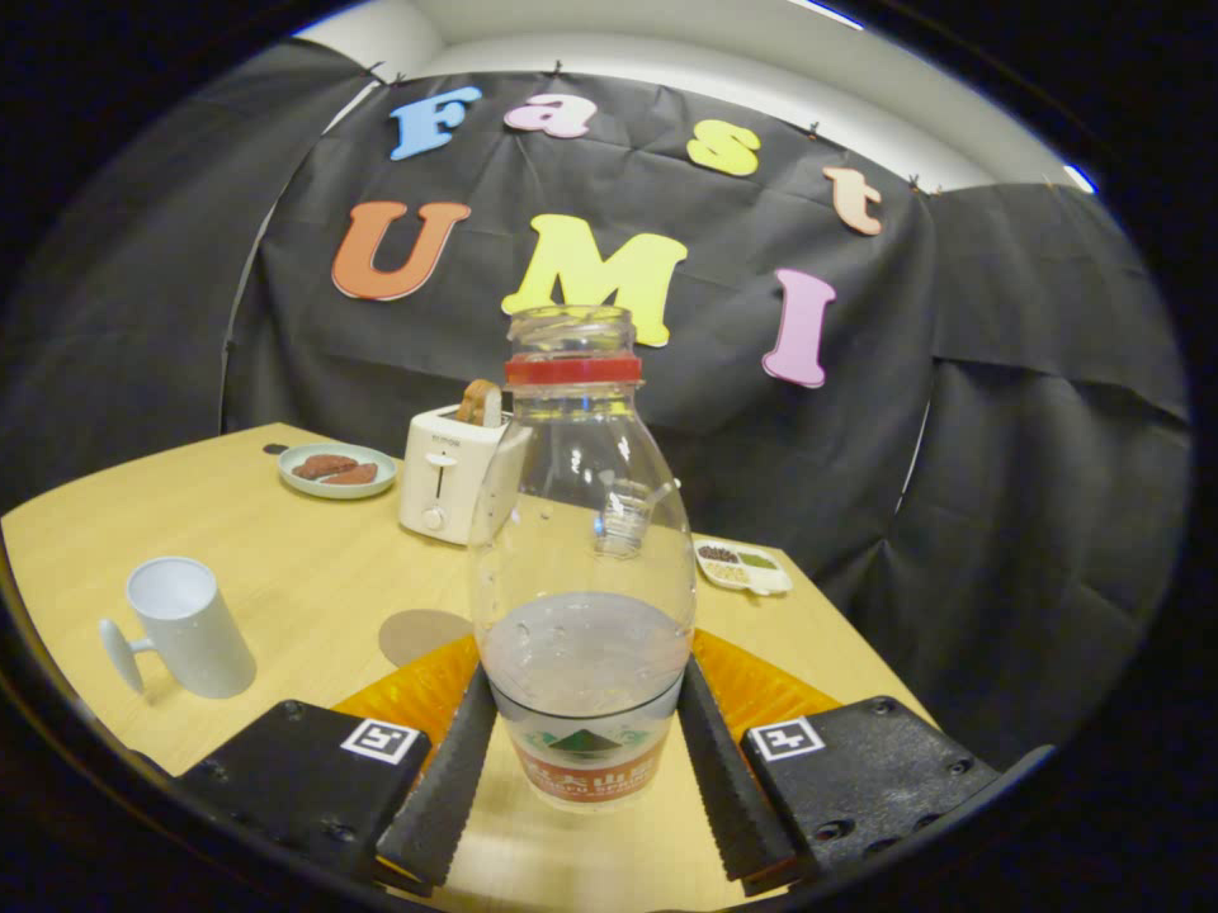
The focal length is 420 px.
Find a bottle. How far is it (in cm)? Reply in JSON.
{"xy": [584, 558], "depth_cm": 8.8}
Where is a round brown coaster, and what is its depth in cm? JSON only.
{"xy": [421, 634], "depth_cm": 32.7}
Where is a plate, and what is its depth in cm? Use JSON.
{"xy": [336, 469], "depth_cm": 59.0}
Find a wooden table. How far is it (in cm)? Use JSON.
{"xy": [269, 558], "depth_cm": 35.1}
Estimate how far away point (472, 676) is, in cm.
10.7
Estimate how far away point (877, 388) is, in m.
0.800
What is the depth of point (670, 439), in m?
0.815
